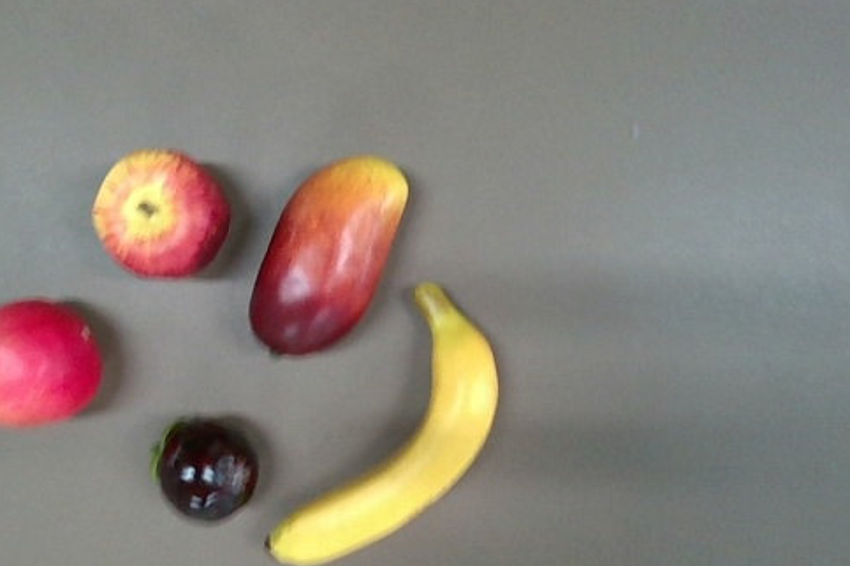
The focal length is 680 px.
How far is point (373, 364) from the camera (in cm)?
42.4
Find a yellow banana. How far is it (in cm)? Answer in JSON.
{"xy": [409, 454], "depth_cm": 39.7}
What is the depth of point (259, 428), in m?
0.44
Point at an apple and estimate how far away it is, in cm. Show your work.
Position in the image: (161, 211)
Endpoints: (100, 185), (221, 245)
Apparent size = √((221 − 100)² + (245 − 185)²) = 135 px
Actual size ≈ 6.9 cm
Distance = focal length × actual size ÷ apparent size = 680 × 6.9 ÷ 135 = 34.8 cm
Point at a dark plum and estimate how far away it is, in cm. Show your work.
Position in the image: (206, 468)
Endpoints: (161, 454), (254, 491)
Apparent size = √((254 − 161)² + (491 − 454)²) = 100 px
Actual size ≈ 5.8 cm
Distance = focal length × actual size ÷ apparent size = 680 × 5.8 ÷ 100 = 39.4 cm
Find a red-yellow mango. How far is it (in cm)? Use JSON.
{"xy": [326, 253], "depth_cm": 35.8}
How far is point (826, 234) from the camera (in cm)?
39.3
